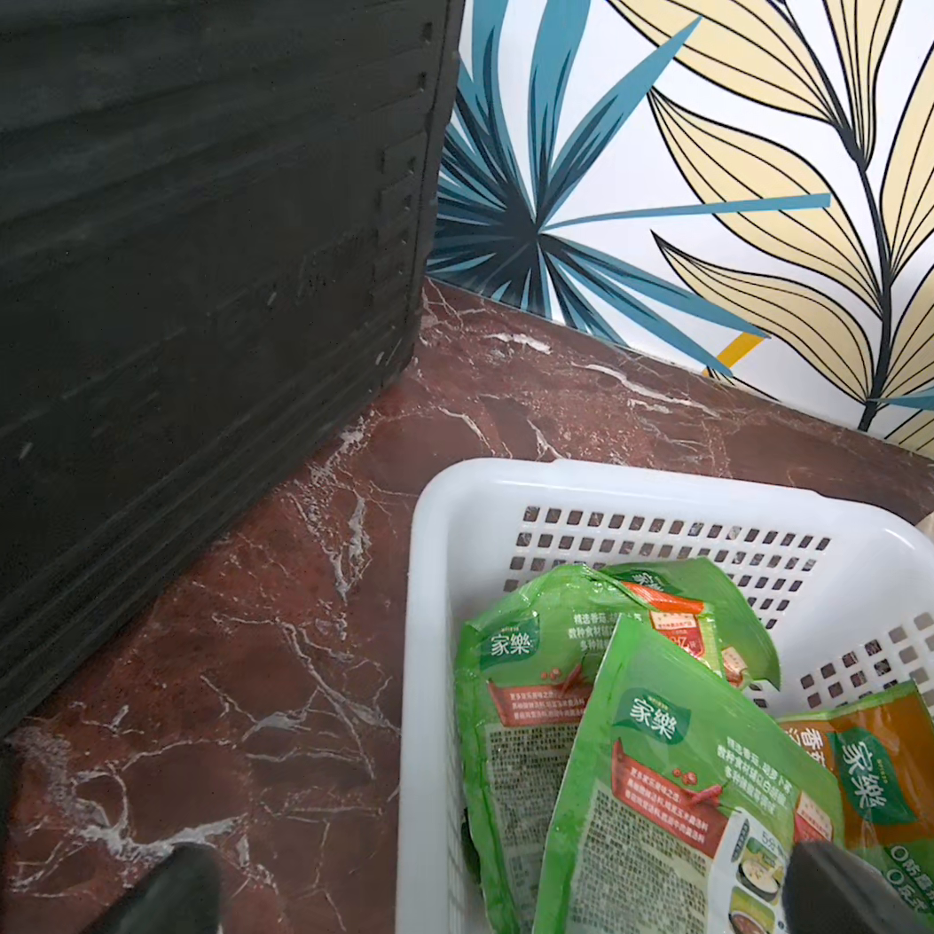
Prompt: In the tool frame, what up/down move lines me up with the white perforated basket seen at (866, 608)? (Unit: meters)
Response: 0.084 m down

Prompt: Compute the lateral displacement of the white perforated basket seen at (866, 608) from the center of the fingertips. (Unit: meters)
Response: 0.189 m right

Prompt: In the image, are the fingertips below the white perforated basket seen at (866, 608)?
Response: yes

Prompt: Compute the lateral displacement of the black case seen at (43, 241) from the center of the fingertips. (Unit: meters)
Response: 0.120 m left

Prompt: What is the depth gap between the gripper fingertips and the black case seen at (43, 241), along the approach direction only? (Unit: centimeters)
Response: 10.9 cm

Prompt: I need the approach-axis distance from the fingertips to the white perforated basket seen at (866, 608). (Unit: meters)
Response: 0.195 m

